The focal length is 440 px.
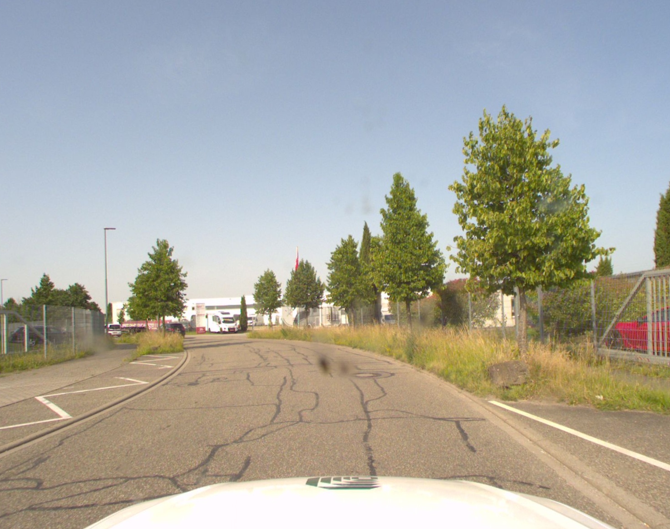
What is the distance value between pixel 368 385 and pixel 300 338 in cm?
2042

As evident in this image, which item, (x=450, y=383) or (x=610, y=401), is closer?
(x=610, y=401)

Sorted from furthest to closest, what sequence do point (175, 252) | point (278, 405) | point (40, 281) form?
point (40, 281), point (175, 252), point (278, 405)

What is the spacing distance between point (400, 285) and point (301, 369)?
5436 mm

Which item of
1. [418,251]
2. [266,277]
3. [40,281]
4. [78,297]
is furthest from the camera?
[40,281]

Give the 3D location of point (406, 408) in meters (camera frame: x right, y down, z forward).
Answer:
(1.13, 2.27, 6.82)

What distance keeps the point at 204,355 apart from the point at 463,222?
14.1m

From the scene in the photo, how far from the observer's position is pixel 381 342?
16.7 meters

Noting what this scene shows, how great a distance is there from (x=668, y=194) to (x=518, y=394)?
56.1 ft

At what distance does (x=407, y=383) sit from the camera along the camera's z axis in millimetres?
9245

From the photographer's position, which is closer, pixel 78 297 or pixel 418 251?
pixel 418 251

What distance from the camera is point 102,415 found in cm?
725

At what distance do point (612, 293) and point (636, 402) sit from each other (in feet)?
35.6

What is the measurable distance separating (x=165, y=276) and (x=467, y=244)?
18.9 m

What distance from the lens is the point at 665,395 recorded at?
19.6 ft

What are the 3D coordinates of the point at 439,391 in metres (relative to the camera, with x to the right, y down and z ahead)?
(2.01, 2.40, 8.22)

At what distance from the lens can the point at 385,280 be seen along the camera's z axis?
52.3 feet

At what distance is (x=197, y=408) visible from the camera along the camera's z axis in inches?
286

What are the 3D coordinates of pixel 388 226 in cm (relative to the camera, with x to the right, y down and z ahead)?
(195, -135, 1634)

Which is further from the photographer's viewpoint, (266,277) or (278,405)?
(266,277)

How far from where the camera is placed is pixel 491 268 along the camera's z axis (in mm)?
9394

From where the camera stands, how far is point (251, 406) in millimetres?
7245

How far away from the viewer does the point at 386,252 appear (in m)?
16.0
